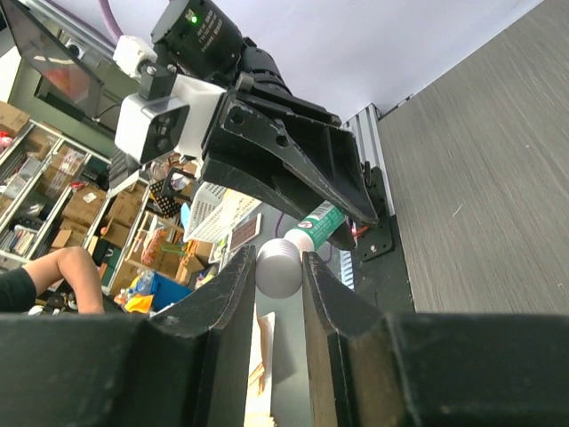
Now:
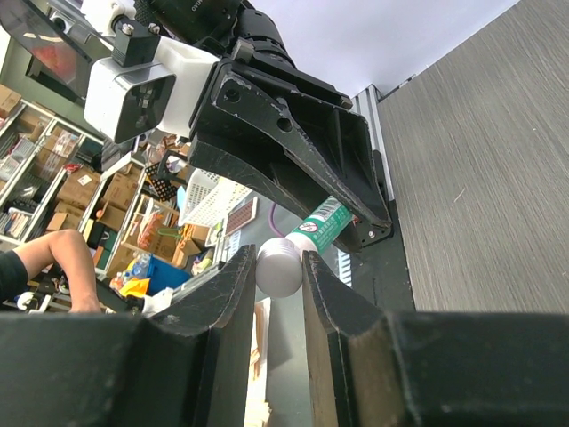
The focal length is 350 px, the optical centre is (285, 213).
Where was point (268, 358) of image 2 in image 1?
[273, 373]
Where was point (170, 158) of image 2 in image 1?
[174, 176]
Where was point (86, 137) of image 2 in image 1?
[92, 155]
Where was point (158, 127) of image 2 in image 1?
[175, 150]
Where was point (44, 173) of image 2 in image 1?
[50, 191]
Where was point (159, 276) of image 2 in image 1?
[162, 292]
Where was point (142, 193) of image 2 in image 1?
[146, 210]
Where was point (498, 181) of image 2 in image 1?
[494, 196]
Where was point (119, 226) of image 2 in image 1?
[123, 243]
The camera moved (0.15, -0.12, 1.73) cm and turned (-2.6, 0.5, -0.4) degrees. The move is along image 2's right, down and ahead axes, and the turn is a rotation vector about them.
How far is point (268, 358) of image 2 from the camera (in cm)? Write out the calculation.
Match in image 1: (273, 373)
Lens distortion: small
Corrected for the turn = (273, 373) rotated by (2.6, -0.5, 0.4) degrees = (269, 354)
Parallax in y = 354 − 358 = -4 px, too small to triangulate
Estimated depth ≈ 64.8 cm
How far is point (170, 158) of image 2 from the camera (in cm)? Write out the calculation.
Match in image 1: (174, 176)
Lens distortion: small
Corrected for the turn = (174, 176) rotated by (2.6, -0.5, 0.4) degrees = (170, 159)
Parallax in y = 159 − 158 = 1 px, too small to triangulate
Estimated depth ≈ 288.4 cm
